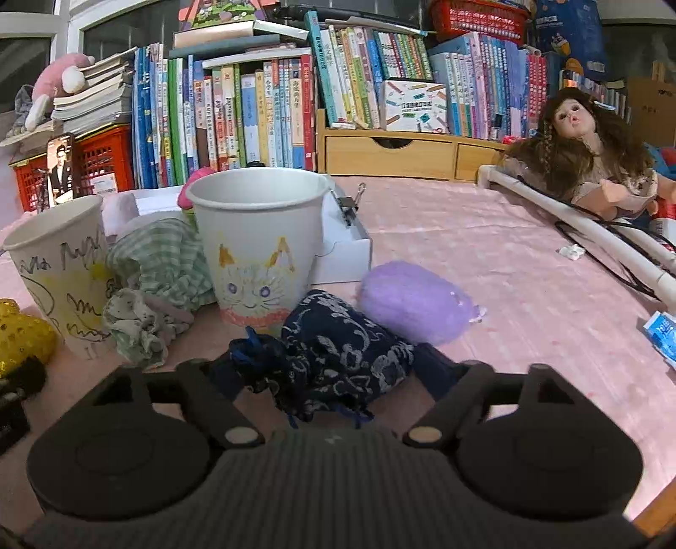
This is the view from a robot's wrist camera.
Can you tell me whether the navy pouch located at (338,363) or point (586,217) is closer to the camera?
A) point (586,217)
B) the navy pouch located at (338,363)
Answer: B
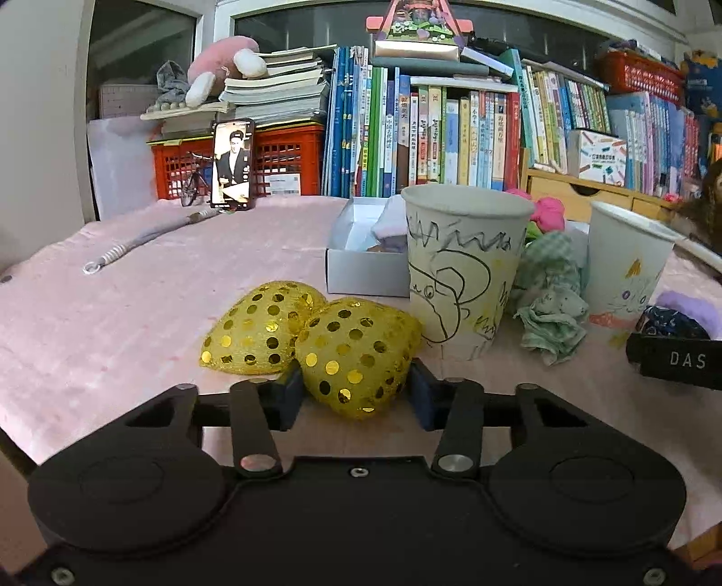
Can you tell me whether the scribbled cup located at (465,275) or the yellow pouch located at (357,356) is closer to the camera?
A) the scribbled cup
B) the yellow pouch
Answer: B
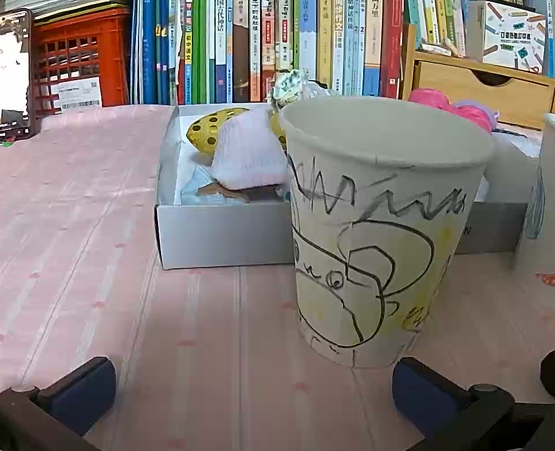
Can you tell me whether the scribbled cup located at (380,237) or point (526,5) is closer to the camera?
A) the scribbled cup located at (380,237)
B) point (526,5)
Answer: A
